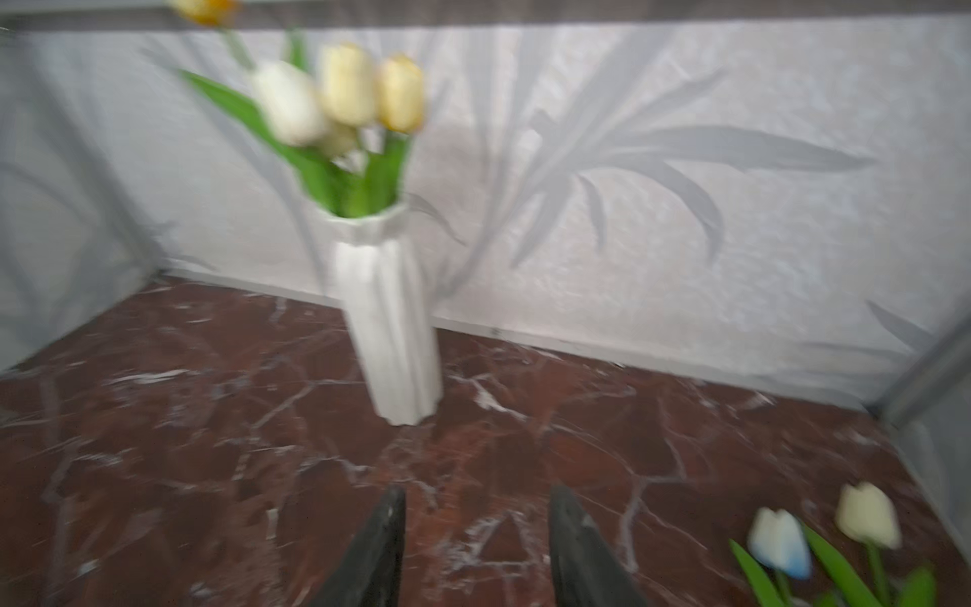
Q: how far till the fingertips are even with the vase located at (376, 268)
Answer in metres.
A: 0.201 m
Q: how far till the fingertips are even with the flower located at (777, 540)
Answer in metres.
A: 0.102 m
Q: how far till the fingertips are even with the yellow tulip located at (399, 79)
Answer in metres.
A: 0.203 m
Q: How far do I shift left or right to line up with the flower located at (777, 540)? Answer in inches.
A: right 9.8 in
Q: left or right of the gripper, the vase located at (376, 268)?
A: left
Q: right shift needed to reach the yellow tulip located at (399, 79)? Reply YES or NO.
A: NO
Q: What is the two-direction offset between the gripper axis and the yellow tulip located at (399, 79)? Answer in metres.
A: left 0.045 m; up 0.111 m
